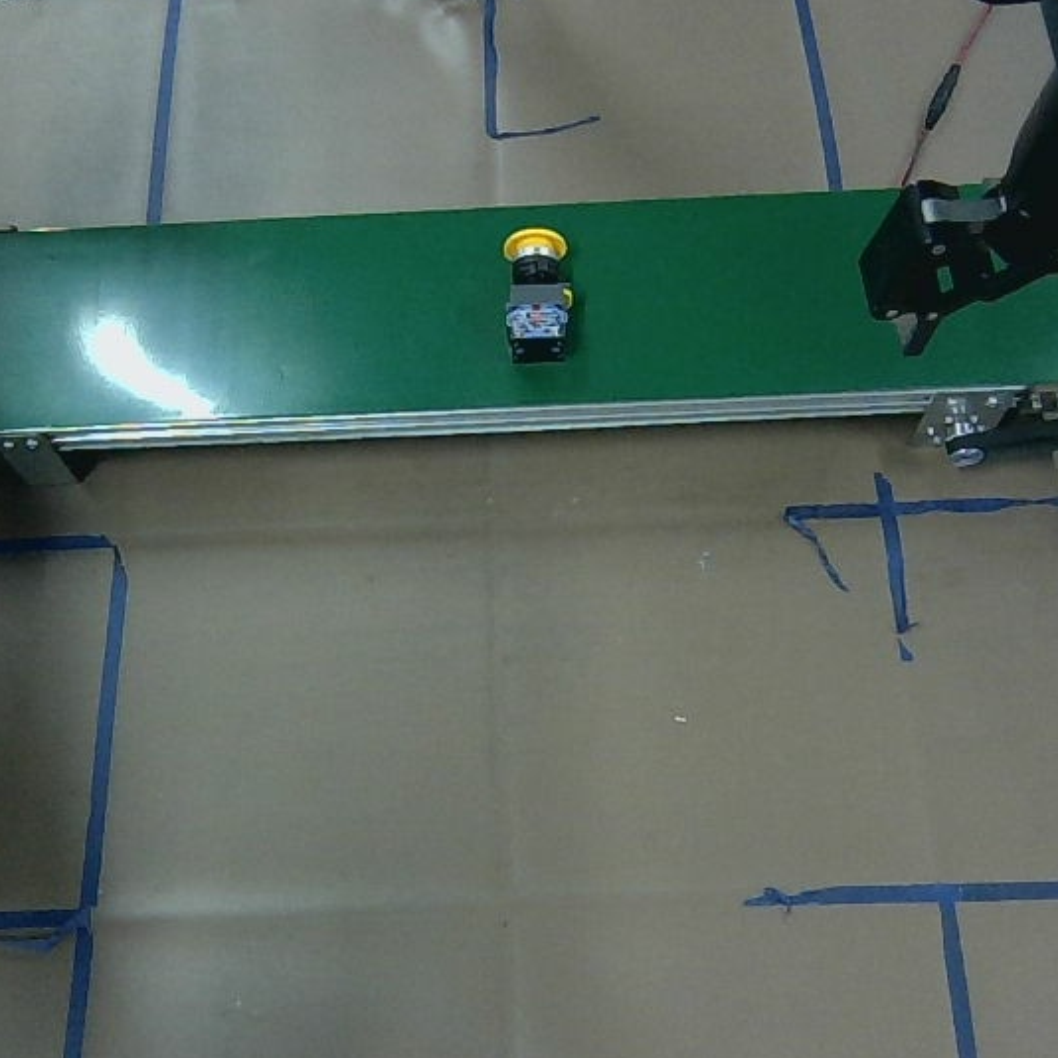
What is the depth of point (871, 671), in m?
0.832
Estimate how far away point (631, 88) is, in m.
1.031
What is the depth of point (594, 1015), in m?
0.758
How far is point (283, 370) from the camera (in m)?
0.863
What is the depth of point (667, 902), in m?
0.782
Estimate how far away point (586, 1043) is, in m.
0.750
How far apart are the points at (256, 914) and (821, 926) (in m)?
0.320
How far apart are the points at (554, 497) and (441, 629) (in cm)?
11.5
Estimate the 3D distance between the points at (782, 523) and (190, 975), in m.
0.449
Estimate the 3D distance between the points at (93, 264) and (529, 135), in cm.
33.1
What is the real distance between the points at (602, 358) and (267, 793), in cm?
33.4
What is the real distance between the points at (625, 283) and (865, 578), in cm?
23.8
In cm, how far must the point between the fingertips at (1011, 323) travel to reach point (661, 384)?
26.1
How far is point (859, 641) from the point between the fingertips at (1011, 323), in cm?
27.8
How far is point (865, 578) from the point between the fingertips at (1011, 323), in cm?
28.0
